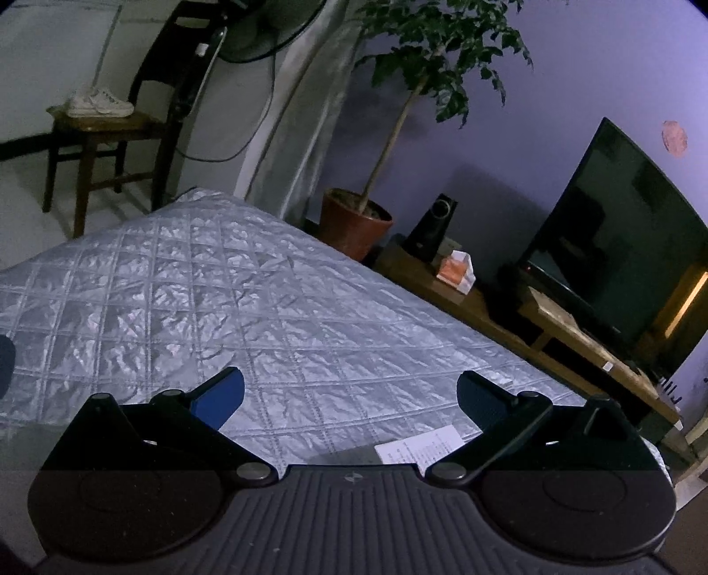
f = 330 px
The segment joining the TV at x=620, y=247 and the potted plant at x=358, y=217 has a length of 996 mm.
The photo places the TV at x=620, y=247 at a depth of 931 mm.
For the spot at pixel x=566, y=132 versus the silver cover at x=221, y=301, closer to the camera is the silver cover at x=221, y=301.
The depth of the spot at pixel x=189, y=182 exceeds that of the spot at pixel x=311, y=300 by 675 mm.
